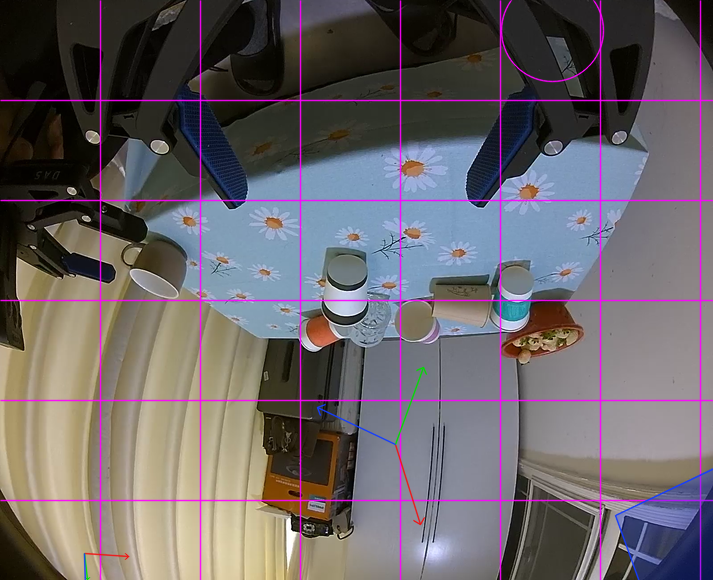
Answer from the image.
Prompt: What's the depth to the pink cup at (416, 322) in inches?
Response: 18.2

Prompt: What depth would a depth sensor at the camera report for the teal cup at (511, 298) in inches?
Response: 13.6

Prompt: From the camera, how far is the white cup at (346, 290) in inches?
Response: 14.1

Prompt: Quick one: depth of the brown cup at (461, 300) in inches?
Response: 15.3

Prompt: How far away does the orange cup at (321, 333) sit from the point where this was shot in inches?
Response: 21.0

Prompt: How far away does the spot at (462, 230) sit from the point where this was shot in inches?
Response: 12.3

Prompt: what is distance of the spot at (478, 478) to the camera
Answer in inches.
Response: 46.4

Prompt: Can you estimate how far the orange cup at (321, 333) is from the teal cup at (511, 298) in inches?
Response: 13.9

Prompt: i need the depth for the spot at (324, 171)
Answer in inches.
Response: 10.2

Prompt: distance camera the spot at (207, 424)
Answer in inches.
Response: 38.9

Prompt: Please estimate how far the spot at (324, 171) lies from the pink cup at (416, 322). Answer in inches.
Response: 12.0

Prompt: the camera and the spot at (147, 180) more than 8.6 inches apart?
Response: Yes

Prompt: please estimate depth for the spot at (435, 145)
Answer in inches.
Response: 8.6

